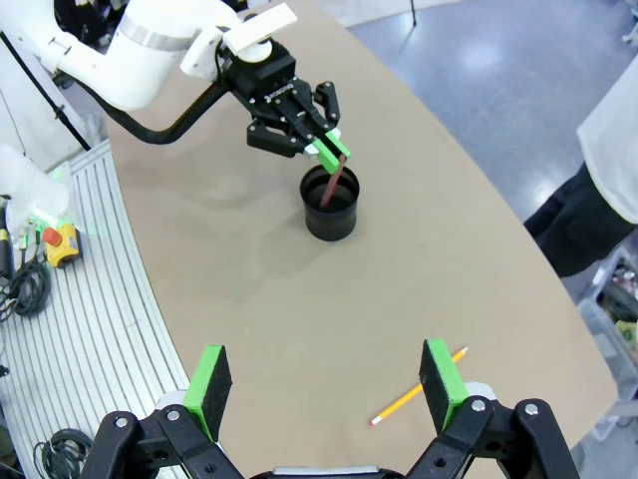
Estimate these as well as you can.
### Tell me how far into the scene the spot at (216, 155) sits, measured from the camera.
Maybe 64.3 cm.

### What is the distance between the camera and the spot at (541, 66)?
Estimated at 198.9 cm.

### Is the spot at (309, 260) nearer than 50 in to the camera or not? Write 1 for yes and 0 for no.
1

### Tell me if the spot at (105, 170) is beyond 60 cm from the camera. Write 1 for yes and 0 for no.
1

